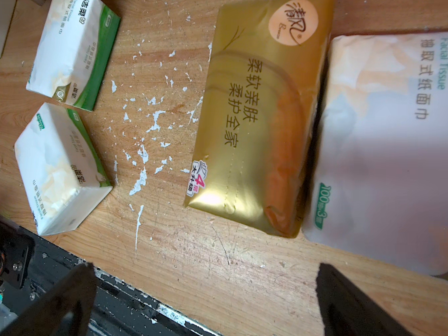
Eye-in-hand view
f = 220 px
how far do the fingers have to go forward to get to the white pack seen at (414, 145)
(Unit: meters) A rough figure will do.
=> 0.05
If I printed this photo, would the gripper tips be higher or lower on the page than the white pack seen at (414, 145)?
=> lower
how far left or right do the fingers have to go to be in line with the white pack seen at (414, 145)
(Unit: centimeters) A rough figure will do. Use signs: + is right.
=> +12
